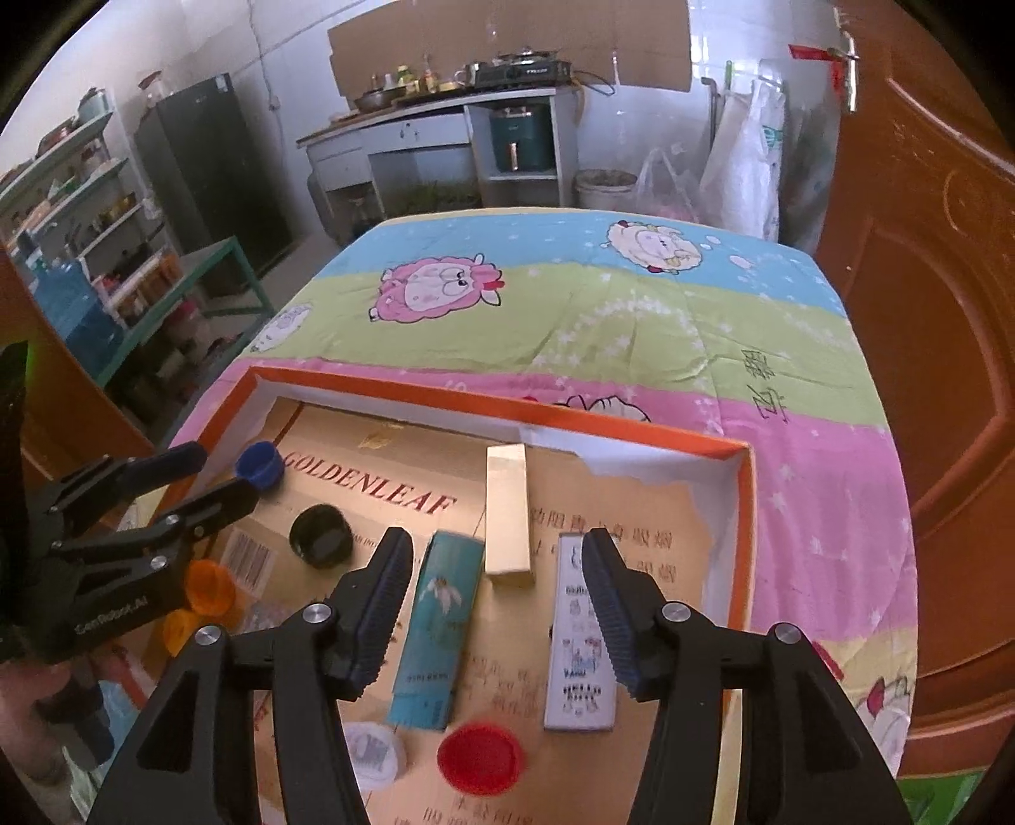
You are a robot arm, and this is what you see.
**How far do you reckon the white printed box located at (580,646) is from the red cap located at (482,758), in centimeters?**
Around 5.6 centimeters.

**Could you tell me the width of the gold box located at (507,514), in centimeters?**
1.8 centimeters, roughly.

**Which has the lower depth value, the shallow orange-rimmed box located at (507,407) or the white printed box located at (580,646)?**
The white printed box is nearer.

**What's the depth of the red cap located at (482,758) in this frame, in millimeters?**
It's 103 millimeters away.

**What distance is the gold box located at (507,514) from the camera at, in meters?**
Roughly 0.156 meters.

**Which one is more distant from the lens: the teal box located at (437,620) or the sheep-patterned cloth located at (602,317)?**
The sheep-patterned cloth is deeper.

